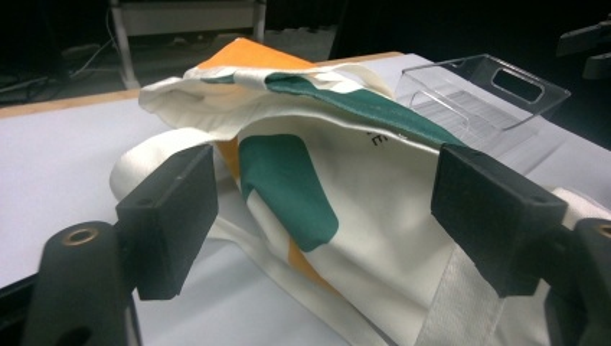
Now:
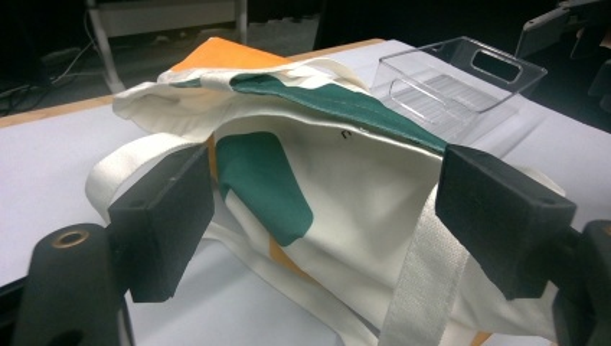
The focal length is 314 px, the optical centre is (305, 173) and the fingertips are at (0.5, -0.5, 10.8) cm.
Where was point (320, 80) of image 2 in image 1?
[351, 85]
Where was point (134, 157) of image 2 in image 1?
[162, 150]
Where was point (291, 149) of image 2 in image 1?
[317, 153]
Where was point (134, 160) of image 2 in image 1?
[162, 153]
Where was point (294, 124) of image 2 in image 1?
[323, 128]
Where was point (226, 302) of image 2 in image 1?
[239, 306]
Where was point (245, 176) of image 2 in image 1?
[269, 178]
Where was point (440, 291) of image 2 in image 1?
[482, 309]
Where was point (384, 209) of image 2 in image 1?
[413, 219]
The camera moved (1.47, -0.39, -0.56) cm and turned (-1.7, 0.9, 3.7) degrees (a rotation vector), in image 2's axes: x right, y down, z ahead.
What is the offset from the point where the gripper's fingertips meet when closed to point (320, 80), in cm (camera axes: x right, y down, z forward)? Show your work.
Same point in image 1: (351, 85)
Lens distortion: small
Without the rotation = (351, 85) rotated by (1.7, -0.9, -3.7) degrees = (340, 72)
Disparity in x = 340 - 320 = 20 px
Pixels from centre = 340 - 305 = 35 px
Depth = (focal length * move right - pixels from centre * move ahead) / disparity = (314 * 1.47 - 35 * (-0.56)) / 20 = (461.58 - (-19.6)) / 20 = 481.18 / 20 = 24.1 cm
Right of the camera = (x - centre x) * depth / focal length = (320 - 305) * 24.1 / 314 = 1.2 cm
Down from the camera = (y - centre y) * depth / focal length = (80 - 173) * 24.1 / 314 = -7.1 cm
Offset = (right, down, depth) - fingertips = (1.2, -7.1, 24.1) - (0.5, -0.5, 10.8) = (0.7, -6.6, 13.3) cm
Between the fingers? no
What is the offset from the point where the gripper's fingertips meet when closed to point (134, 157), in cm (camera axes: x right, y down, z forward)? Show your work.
Same point in image 1: (162, 150)
Lens distortion: small
Without the rotation = (162, 150) rotated by (1.7, -0.9, -3.7) degrees = (154, 150)
Disparity in x = 154 - 134 = 20 px
Pixels from centre = 154 - 305 = -151 px
Depth = (focal length * move right - pixels from centre * move ahead) / disparity = (314 * 1.47 - (-151) * (-0.56)) / 20 = (461.58 - 84.56) / 20 = 377.02 / 20 = 18.9 cm
Right of the camera = (x - centre x) * depth / focal length = (134 - 305) * 18.9 / 314 = -10.3 cm
Down from the camera = (y - centre y) * depth / focal length = (157 - 173) * 18.9 / 314 = -1.0 cm
Offset = (right, down, depth) - fingertips = (-10.3, -1.0, 18.9) - (0.5, -0.5, 10.8) = (-10.8, -0.5, 8.1) cm
Between the fingers? no
